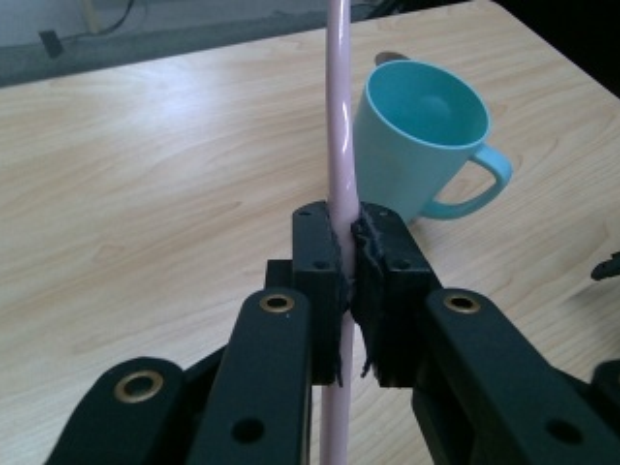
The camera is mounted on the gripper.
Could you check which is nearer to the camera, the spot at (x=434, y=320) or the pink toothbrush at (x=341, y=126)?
The spot at (x=434, y=320), it seems.

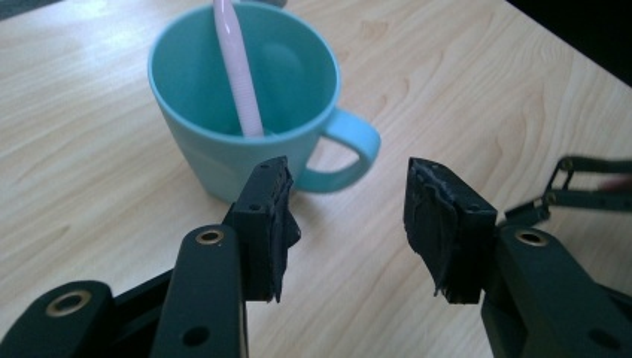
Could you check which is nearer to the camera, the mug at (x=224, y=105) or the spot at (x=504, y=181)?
The mug at (x=224, y=105), it seems.

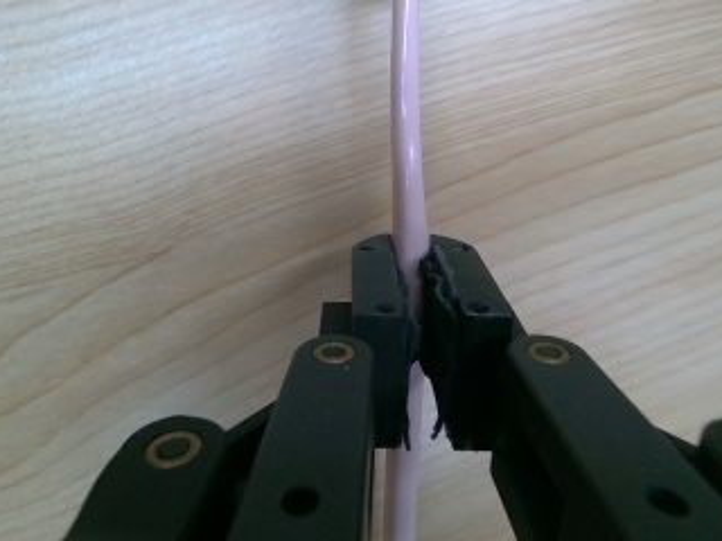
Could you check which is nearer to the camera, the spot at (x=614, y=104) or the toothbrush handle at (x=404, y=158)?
The toothbrush handle at (x=404, y=158), it seems.

